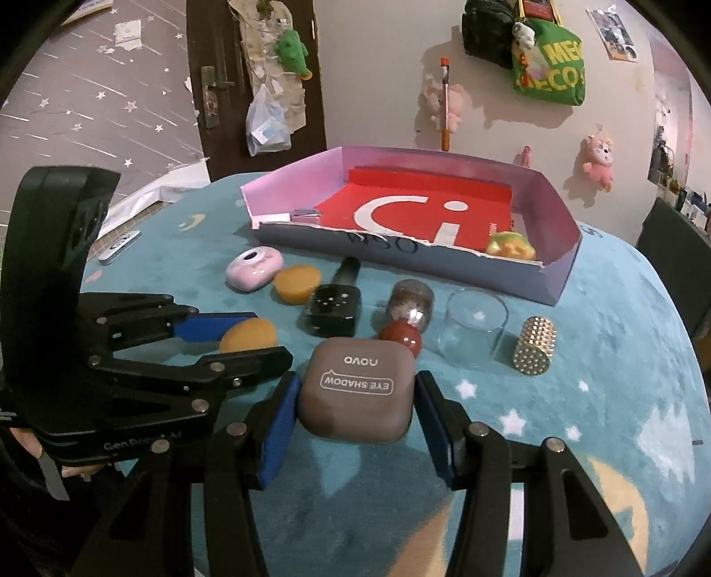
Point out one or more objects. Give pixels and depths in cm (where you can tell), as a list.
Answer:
- clear glass (473, 326)
- gold studded cylinder (533, 345): 13.3 cm
- brown eye shadow case (358, 391): 10.5 cm

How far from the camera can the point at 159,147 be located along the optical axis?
53.7 cm

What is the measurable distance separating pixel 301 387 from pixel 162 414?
5.9 cm

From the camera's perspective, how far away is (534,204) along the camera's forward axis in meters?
0.296

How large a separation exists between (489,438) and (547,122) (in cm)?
136.4

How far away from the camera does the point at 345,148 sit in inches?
15.20

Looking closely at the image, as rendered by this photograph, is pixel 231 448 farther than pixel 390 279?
No

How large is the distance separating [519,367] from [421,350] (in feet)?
0.215

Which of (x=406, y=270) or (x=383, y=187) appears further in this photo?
(x=383, y=187)

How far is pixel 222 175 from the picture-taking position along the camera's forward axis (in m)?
0.852

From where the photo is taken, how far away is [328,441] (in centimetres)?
12.7

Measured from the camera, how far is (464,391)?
14.2 centimetres

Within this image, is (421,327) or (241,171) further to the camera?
(241,171)

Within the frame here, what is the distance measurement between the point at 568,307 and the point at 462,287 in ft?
0.330

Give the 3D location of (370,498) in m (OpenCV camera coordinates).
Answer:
(0.007, 0.088, 0.103)

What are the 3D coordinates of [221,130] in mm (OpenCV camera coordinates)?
(-498, -655, 757)

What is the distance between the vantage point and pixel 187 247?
31.1cm

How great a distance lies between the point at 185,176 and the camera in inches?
25.90
